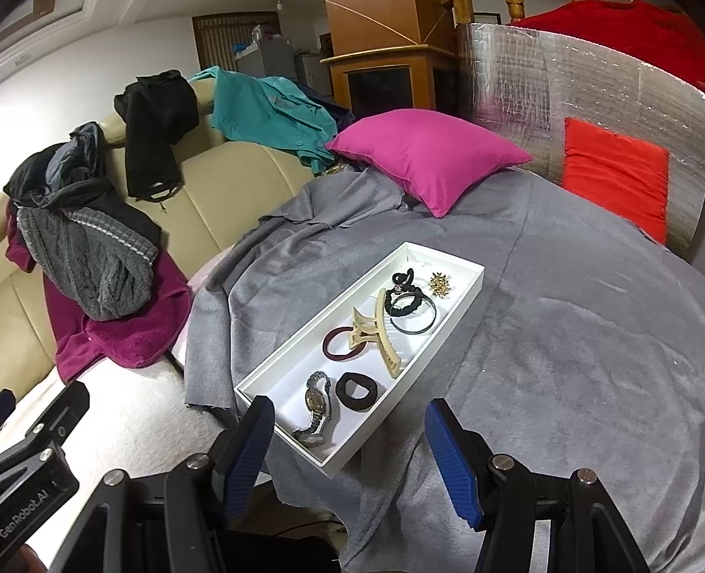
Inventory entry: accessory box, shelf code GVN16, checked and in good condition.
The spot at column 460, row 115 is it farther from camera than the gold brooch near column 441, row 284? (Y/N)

Y

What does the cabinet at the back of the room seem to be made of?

Brown wood

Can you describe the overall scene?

A robot gripper reaches toward a bed covered in grey fabric, where a shallow box holds small accessories. Bright cushions lie further back, and assorted clothes are draped over a beige padded seat on the left.

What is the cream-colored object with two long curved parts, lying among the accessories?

A hair claw clip

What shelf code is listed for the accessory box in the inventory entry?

The shelf code listed for the accessory box is GVN16.

